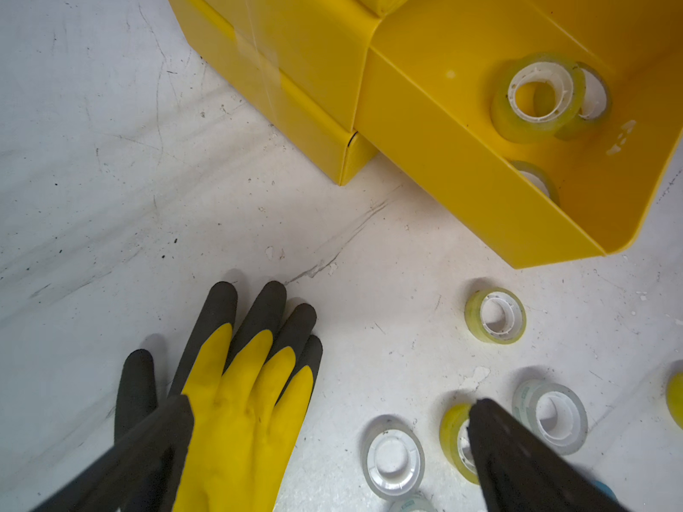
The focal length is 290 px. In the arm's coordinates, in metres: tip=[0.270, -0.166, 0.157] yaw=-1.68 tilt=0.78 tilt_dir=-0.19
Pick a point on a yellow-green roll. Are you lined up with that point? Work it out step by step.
Yellow-green roll: pixel (452, 437)
Going straight down, the gripper lands at: (320, 376)
Offset right in the image ≈ 0.097 m
Offset up in the image ≈ -0.039 m
Image right, in the arm's axes = (cos(yaw), sin(yaw)) = (cos(-1.68), sin(-1.68)) = (-0.109, -0.994)
Image up, in the arm's axes = (-sin(yaw), cos(yaw)) = (0.994, -0.109)
Move = offset right * image right + offset up * image up = 0.097 * (-0.109, -0.994) + (-0.039) * (0.994, -0.109) = (-0.049, -0.092) m
New position = tip + move = (0.270, -0.166) + (-0.049, -0.092) = (0.221, -0.258) m
Distance to move = sqrt((-0.049)^2 + (-0.092)^2) = 0.104 m
Lined up (within 0.02 m)? 0.104 >= 0.02, so no
